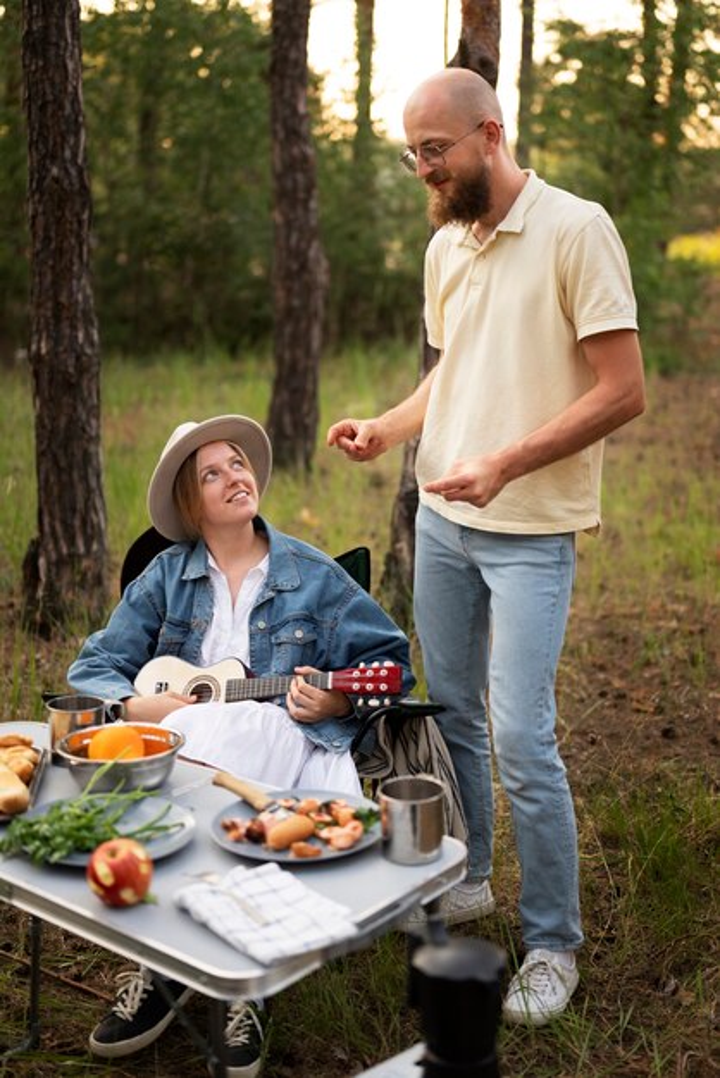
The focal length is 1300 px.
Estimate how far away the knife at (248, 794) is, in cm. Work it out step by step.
Edge pixels: (215, 773), (272, 808)
True size across the view ≈ 14.5 cm
Size in pixels = sqrt((272 - 215)^2 + (808 - 773)^2) = 67 px
Depth = focal length * true size / size in pixels = 1300 * 14.5 / 67 = 281.3 cm
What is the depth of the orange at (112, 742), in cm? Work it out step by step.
Edge pixels: (87, 744), (144, 742)
True size across the view ≈ 12.8 cm
Size in pixels = sqrt((144 - 87)^2 + (744 - 742)^2) = 57 px
Depth = focal length * true size / size in pixels = 1300 * 12.8 / 57 = 291.9 cm
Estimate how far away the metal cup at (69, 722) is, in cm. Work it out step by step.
Edge pixels: (54, 695), (54, 760)
True size across the view ≈ 15.7 cm
Size in pixels = 760 - 695 = 65 px
Depth = focal length * true size / size in pixels = 1300 * 15.7 / 65 = 314.0 cm
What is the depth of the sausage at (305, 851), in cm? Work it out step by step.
Edge pixels: (290, 850), (321, 850)
True size across the view ≈ 6.1 cm
Size in pixels = 321 - 290 = 31 px
Depth = focal length * true size / size in pixels = 1300 * 6.1 / 31 = 255.8 cm
